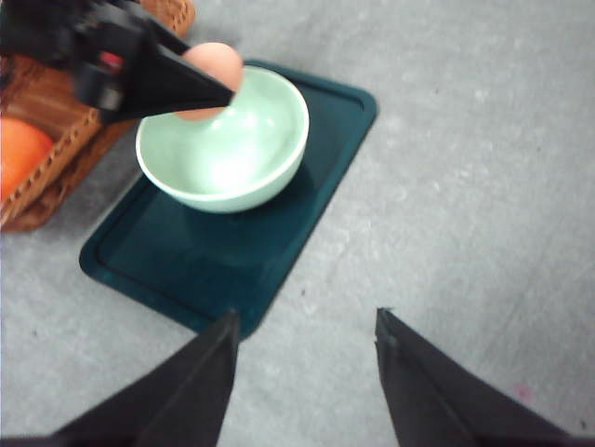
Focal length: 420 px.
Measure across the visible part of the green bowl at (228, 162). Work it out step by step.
Real span ~ 12.7 cm
Edges: (156, 185), (306, 108)
Apparent span = sqrt((306 - 156)**2 + (185 - 108)**2) = 169 px
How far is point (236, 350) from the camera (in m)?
0.118
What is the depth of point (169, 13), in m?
0.418
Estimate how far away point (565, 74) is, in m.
0.402
